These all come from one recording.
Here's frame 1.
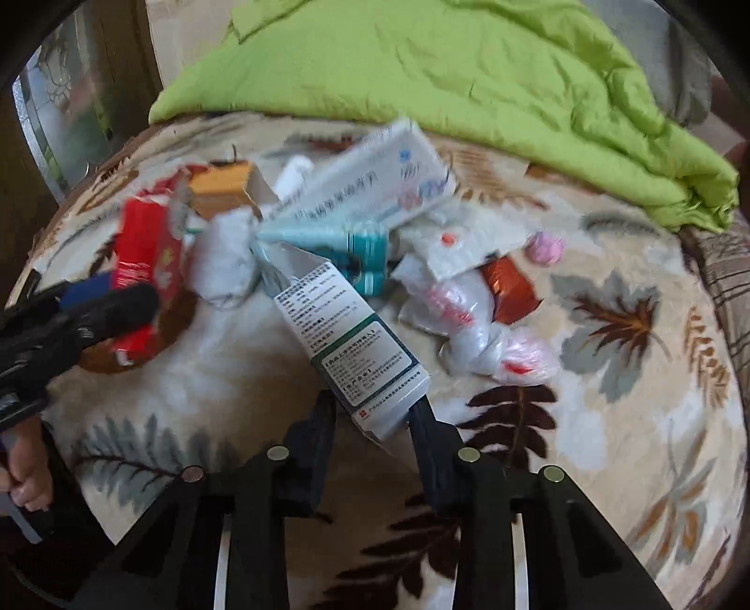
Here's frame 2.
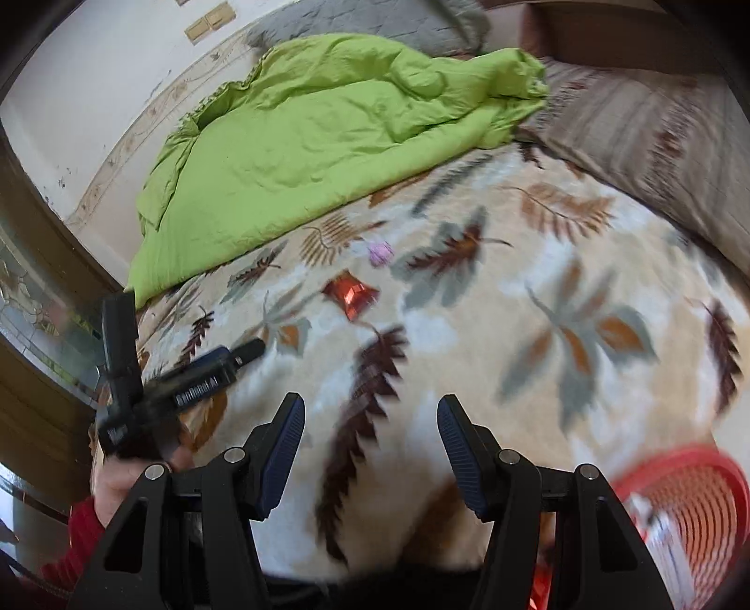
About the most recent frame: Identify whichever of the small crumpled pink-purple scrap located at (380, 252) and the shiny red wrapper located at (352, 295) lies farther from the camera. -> small crumpled pink-purple scrap
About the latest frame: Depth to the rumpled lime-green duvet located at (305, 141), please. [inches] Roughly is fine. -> 21
